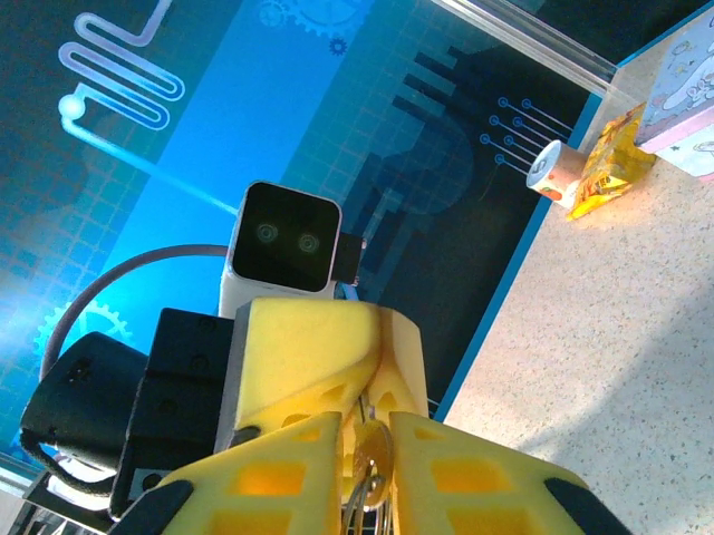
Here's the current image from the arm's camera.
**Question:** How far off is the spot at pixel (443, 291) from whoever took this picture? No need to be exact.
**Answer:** 76 centimeters

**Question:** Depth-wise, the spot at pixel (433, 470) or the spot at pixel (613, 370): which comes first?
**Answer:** The spot at pixel (433, 470)

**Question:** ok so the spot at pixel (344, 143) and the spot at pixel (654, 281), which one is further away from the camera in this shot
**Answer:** The spot at pixel (344, 143)

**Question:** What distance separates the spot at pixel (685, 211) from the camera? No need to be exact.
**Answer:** 41 centimeters

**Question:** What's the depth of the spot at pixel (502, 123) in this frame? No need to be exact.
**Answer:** 76 centimeters

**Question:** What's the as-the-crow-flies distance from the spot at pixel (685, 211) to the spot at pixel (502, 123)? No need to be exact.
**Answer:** 42 centimeters

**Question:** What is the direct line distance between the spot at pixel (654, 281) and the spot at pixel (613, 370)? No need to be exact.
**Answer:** 9 centimeters

